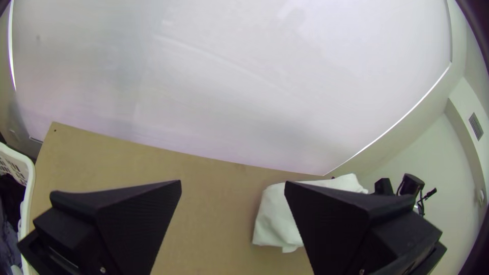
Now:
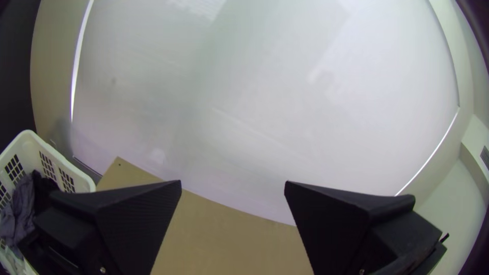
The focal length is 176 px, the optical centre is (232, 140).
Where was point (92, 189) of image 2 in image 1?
[30, 168]
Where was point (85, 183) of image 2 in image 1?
[24, 165]
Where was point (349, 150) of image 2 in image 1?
[332, 79]
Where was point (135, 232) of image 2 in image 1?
on the gripper
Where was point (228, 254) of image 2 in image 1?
[190, 216]
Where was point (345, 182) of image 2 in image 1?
[326, 117]
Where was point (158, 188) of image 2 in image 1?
on the gripper
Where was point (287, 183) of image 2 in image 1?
on the gripper
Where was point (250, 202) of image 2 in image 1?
[216, 144]
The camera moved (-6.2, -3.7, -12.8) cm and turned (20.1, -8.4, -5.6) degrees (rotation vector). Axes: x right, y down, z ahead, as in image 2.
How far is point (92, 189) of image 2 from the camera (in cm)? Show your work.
In image 1: (30, 168)
Lens distortion: too large to triangulate
Depth by eye ≈ 34.8 cm
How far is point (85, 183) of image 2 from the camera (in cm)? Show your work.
In image 1: (24, 165)
Lens distortion: too large to triangulate
Depth by eye ≈ 35.3 cm
